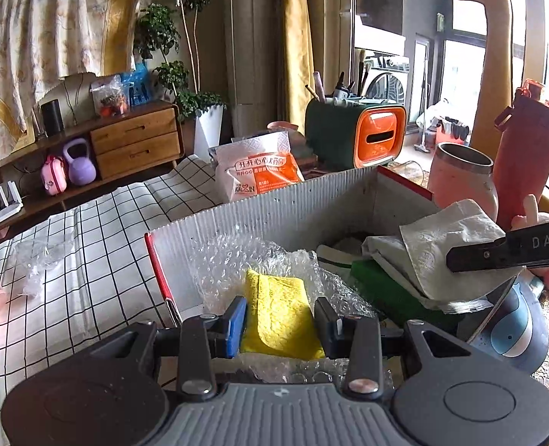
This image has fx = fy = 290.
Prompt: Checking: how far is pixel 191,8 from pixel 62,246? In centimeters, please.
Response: 154.0

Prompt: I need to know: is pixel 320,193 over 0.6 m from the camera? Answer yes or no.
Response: No

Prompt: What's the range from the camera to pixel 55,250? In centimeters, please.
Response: 36.3

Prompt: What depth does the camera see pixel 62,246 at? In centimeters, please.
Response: 37.0

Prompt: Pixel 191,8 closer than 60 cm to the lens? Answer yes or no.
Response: No

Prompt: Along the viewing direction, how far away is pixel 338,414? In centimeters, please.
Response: 4.6

